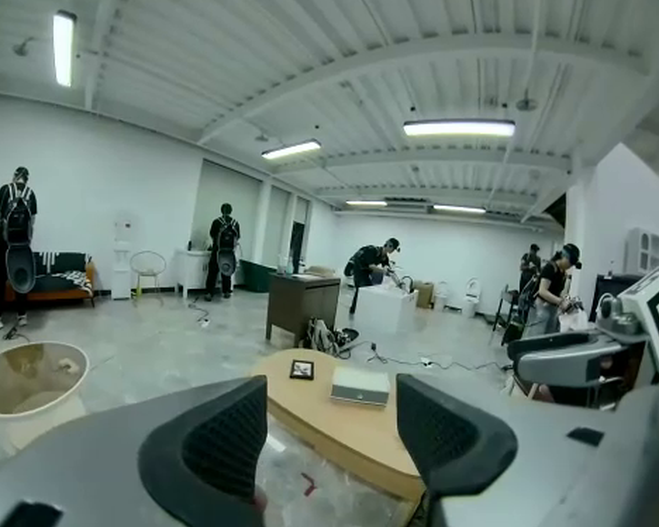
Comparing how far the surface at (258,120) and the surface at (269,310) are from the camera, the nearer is the surface at (269,310).
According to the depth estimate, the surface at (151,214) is 2.89m from the camera.
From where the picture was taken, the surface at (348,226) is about 6.43m away.
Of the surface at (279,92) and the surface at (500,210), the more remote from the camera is the surface at (500,210).
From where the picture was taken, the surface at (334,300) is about 2.62m away.
